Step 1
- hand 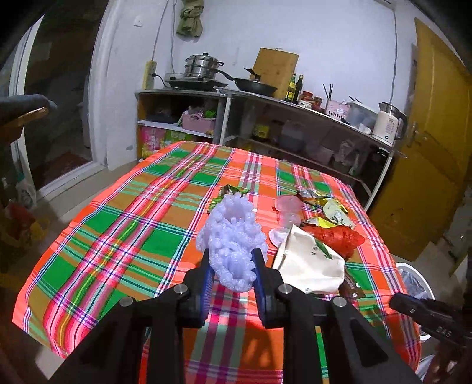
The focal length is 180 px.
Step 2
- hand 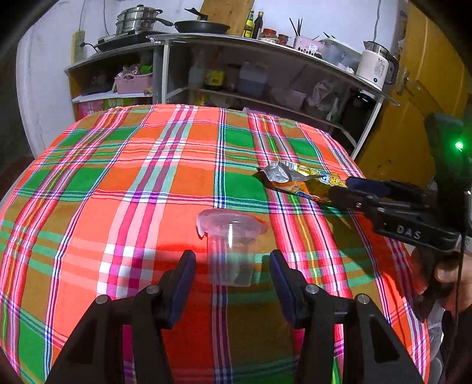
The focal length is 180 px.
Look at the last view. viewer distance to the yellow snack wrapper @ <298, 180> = 179 mm.
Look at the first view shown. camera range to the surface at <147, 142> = 1272 mm.
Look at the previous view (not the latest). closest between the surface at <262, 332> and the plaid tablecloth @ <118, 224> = The surface at <262, 332>.
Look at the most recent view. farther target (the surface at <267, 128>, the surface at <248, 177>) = The surface at <267, 128>.
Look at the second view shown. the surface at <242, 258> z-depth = 127 mm.
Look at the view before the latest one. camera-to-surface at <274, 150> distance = 1284 mm.
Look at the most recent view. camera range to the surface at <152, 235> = 128 mm.
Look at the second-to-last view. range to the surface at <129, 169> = 1287 mm.
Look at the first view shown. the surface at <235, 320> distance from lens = 150 mm.
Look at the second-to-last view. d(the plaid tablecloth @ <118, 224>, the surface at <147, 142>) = 1294 mm.
